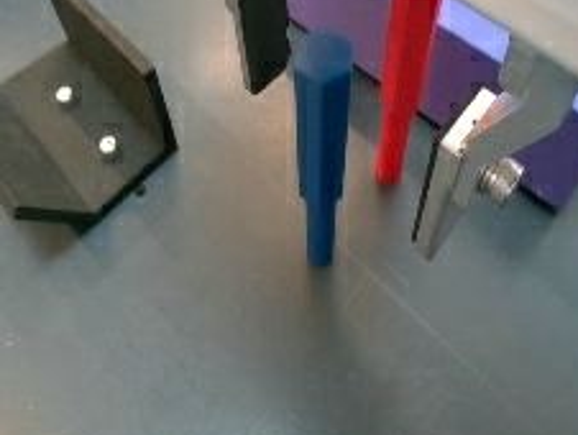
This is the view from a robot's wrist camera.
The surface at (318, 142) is 7.7 cm above the table.
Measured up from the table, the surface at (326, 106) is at 9.0 cm.
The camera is 18.8 cm above the table.
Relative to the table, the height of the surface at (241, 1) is 9.9 cm.
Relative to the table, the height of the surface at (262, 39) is 8.3 cm.
